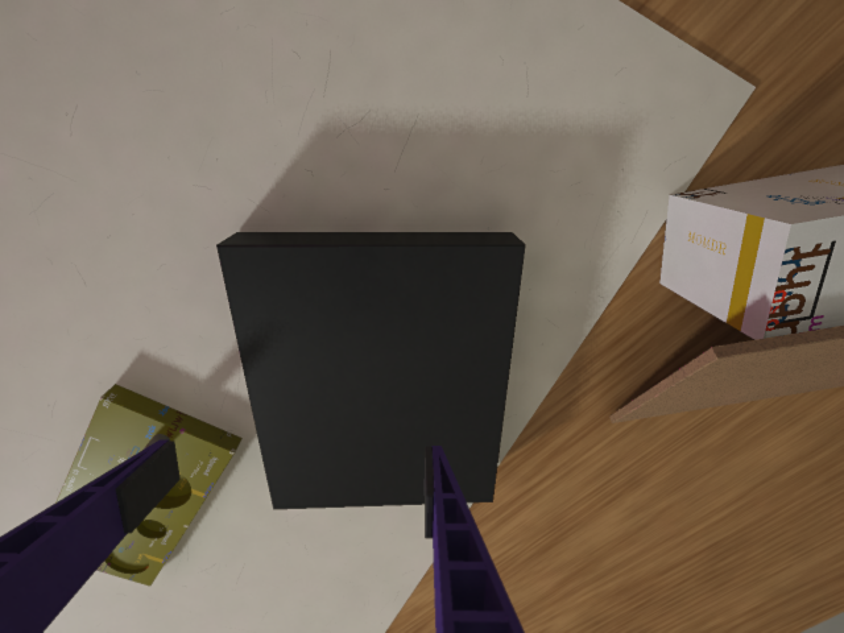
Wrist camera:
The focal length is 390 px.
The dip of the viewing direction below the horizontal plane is 65°.
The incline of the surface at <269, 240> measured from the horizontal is 88°.
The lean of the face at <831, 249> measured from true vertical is 90°.
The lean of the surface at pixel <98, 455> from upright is 90°.
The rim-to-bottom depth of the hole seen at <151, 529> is 0.2 inches.
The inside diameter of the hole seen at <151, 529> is 0.8 inches.
